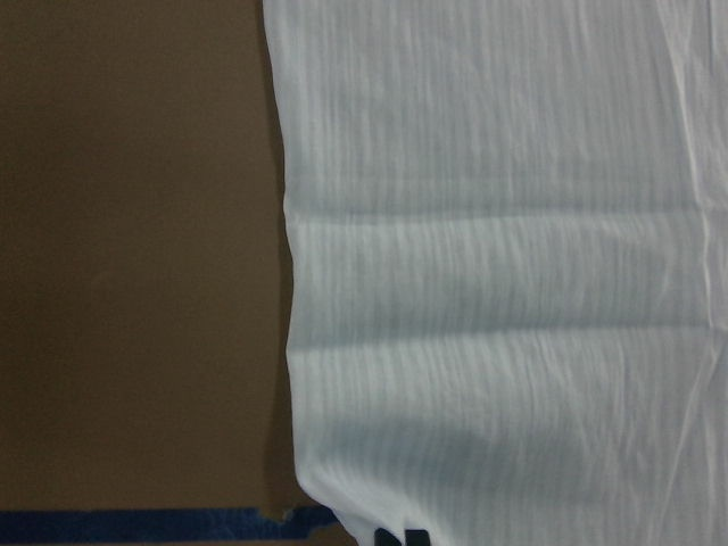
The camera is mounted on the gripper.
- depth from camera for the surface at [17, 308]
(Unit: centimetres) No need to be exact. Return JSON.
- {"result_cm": 16}
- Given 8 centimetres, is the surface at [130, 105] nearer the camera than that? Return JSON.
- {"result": false}
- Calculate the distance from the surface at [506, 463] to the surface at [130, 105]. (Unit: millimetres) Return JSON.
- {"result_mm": 170}
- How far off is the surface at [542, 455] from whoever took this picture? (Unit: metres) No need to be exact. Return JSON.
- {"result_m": 0.17}
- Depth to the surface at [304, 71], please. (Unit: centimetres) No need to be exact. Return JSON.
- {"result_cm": 18}
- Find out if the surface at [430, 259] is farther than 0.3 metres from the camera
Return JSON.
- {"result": false}
